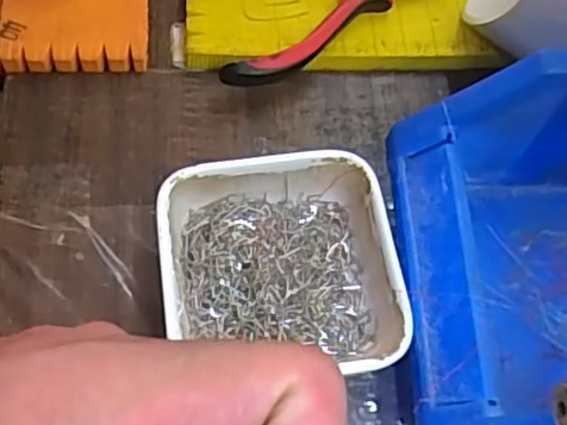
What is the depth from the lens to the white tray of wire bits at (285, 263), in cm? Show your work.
Edge pixels: (158, 263), (400, 263)
Physical span across the line of sight ≈ 8.8 cm
Apparent span = 400 - 158 = 242 px
Focal length ≈ 700 px
Depth = focal length × physical span / apparent span = 700 × 8.8 / 242 = 25.5 cm
